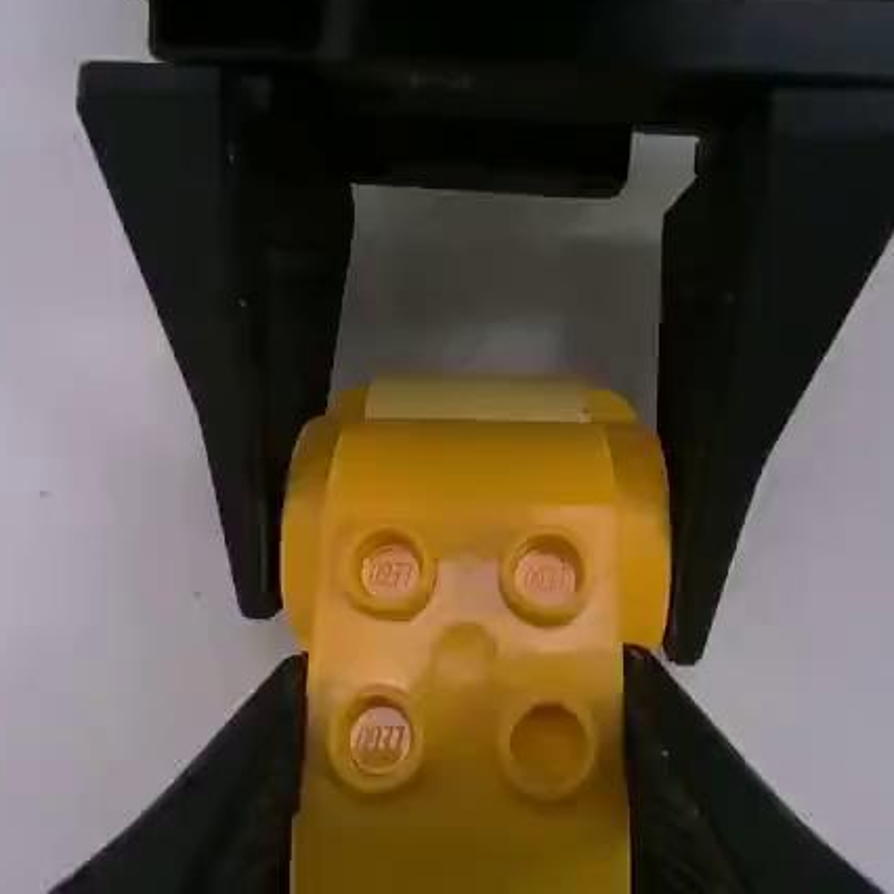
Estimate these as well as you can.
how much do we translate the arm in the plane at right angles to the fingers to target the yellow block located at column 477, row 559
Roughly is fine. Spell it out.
Zero centimetres right; two centimetres up

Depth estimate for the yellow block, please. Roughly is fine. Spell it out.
Nine centimetres

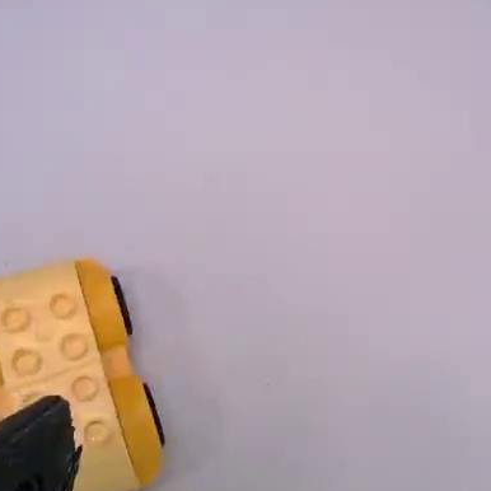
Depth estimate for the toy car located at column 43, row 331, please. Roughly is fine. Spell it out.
Eighteen centimetres

